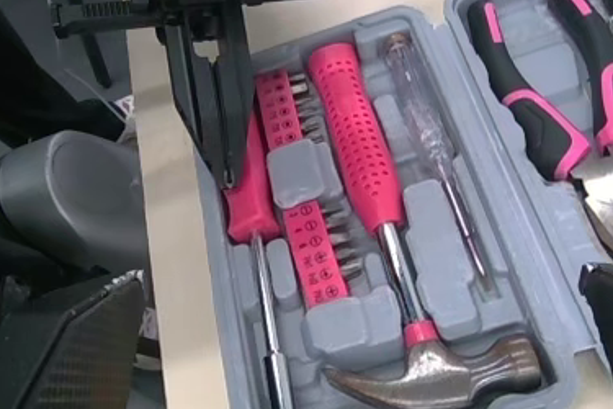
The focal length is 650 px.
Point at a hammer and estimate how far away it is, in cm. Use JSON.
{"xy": [438, 382], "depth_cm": 22.3}
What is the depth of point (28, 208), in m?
0.41
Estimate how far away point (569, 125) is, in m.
0.25
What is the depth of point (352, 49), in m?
0.31
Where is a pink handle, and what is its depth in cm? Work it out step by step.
Pixel: (370, 175)
Opposite edges: (336, 144), (379, 129)
Size in the image = sqrt((379 - 336)^2 + (144 - 129)^2) = 46 px
True size ≈ 2.0 cm
Depth = focal length * true size / size in the image = 650 * 2.0 / 46 = 28.3 cm
